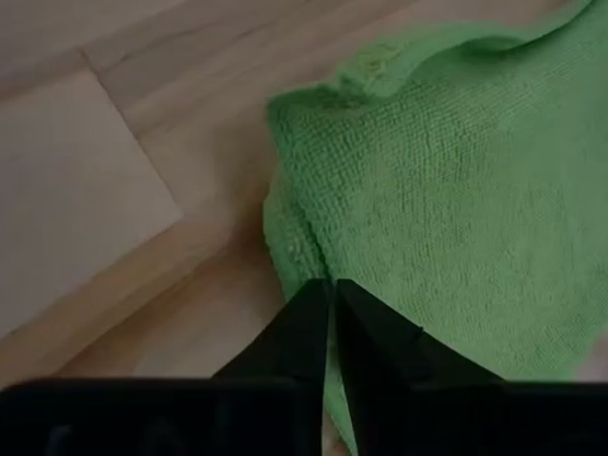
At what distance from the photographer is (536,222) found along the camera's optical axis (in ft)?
0.588

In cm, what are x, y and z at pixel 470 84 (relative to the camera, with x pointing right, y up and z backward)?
(6.1, 5.2, -15.0)

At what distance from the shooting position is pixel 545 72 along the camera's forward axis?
175mm

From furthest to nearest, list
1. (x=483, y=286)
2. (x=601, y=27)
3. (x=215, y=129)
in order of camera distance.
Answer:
1. (x=601, y=27)
2. (x=483, y=286)
3. (x=215, y=129)

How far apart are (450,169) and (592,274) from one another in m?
0.122

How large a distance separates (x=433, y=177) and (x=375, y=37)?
0.051 meters

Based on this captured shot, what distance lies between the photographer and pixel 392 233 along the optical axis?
0.135 m

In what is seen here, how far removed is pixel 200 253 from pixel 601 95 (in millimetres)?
209

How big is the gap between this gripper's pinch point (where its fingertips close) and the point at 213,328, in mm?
35

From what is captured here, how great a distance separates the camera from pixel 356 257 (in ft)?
0.409

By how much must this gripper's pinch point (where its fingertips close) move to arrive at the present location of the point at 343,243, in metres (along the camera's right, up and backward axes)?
(0.003, 0.016, -0.011)

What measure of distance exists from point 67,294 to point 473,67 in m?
0.150

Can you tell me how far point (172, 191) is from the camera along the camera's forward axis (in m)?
0.105

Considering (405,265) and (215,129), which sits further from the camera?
(405,265)

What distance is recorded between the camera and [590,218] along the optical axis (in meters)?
0.205

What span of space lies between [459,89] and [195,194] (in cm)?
10.1

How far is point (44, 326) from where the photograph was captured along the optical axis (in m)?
0.092

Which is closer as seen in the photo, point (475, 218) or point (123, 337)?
point (123, 337)

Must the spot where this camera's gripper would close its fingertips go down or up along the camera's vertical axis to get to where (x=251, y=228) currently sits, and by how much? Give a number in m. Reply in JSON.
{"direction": "up", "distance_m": 0.020}

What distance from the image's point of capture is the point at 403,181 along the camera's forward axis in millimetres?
135

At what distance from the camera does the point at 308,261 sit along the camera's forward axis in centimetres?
11.4

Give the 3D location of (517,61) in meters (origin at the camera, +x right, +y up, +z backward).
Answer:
(0.086, 0.067, -0.165)

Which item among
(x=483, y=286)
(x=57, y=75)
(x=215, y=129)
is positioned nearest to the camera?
(x=57, y=75)

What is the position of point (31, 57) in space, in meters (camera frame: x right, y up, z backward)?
(-0.059, 0.037, -0.087)

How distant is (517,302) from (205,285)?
0.443 ft

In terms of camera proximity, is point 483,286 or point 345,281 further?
point 483,286

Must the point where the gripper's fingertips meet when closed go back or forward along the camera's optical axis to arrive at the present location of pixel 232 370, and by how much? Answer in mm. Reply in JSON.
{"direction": "back", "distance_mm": 49}
